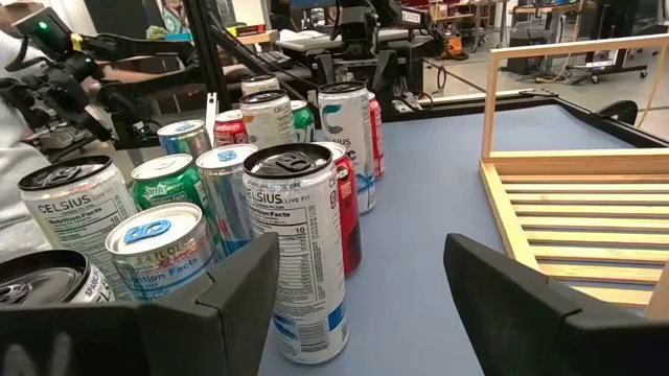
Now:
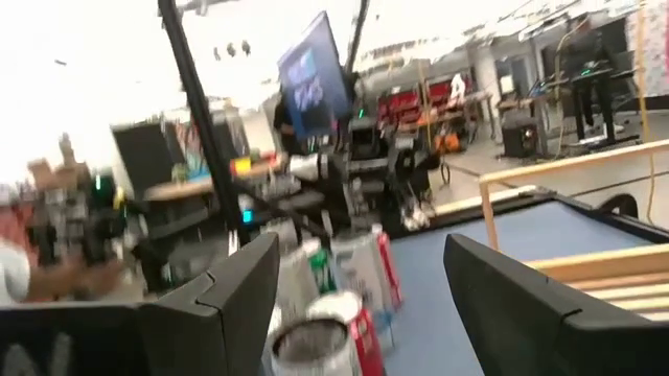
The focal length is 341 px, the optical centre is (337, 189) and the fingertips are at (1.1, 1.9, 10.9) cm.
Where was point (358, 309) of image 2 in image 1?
[340, 155]
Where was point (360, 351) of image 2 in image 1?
[338, 195]
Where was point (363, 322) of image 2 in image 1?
[344, 167]
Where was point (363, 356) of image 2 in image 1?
[340, 200]
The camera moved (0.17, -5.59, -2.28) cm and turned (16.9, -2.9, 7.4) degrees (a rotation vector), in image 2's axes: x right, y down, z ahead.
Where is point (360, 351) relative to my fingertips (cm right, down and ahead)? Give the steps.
Match in image 1: (338, 195)
Lens distortion: small
With the camera's turn undone = (338, 195) rotated by (-16.9, 2.9, -7.4) degrees = (363, 298)
Parallax in y = 298 - 351 = -53 px
Pixels from centre = 298 - 189 = 109 px
Depth = (focal length · move down - pixels from centre · move ahead) / parallax = (341 · (-5.59) - 109 · (-2.28)) / (-53) = (-1906.19 - (-248.52)) / (-53) = -1657.67 / (-53) = 31.3 cm
Right of the camera = (x - centre x) · depth / focal length = (360 - 337) · 31.3 / 341 = 2.1 cm
Down from the camera = (y - centre y) · depth / focal length = (351 - 189) · 31.3 / 341 = 14.9 cm
From the fingertips = (right, down, depth) - fingertips = (2.1, 14.9, 31.3) - (1.1, 1.9, 10.9) = (1.0, 13.0, 20.4) cm
Between the fingers? no
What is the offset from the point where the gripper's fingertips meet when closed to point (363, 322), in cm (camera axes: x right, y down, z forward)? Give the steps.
Match in image 1: (344, 167)
Lens distortion: small
With the camera's turn undone = (344, 167) rotated by (-16.9, 2.9, -7.4) degrees = (365, 267)
Parallax in y = 267 - 322 = -55 px
Pixels from centre = 267 - 189 = 78 px
Depth = (focal length · move down - pixels from centre · move ahead) / parallax = (341 · (-5.59) - 78 · (-2.28)) / (-55) = (-1906.19 - (-177.84)) / (-55) = -1728.35 / (-55) = 31.4 cm
Right of the camera = (x - centre x) · depth / focal length = (363 - 337) · 31.4 / 341 = 2.4 cm
Down from the camera = (y - centre y) · depth / focal length = (322 - 189) · 31.4 / 341 = 12.2 cm
From the fingertips = (right, down, depth) - fingertips = (2.4, 12.2, 31.4) - (1.1, 1.9, 10.9) = (1.3, 10.3, 20.5) cm
Between the fingers? no
